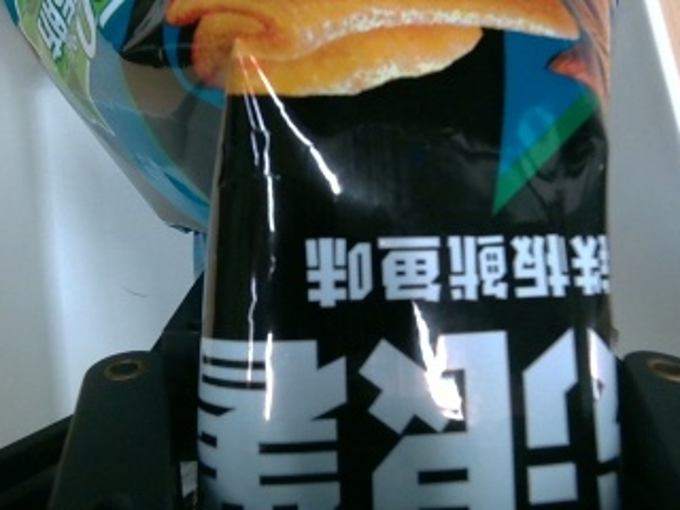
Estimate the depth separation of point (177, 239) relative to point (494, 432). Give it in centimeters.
10.9 cm.
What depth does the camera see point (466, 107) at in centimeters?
5.9 cm.
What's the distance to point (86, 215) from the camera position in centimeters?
16.1 cm.
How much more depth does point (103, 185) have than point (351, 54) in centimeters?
10.7 cm.
